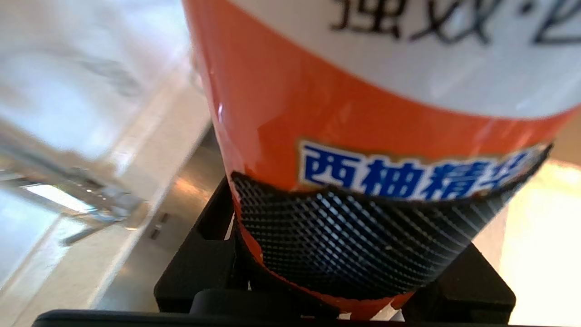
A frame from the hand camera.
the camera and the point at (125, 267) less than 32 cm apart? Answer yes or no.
No

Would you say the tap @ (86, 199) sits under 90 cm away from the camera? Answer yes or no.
Yes

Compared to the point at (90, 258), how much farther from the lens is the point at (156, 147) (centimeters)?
Around 10.3 cm deeper.

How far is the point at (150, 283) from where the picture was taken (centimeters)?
Approximately 50.6 cm.

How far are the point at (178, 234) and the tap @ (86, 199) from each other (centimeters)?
Somewhere around 17.7 cm.

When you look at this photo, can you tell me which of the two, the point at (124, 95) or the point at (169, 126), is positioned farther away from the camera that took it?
The point at (169, 126).

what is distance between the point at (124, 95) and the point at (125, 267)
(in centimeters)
Around 26.7 cm.

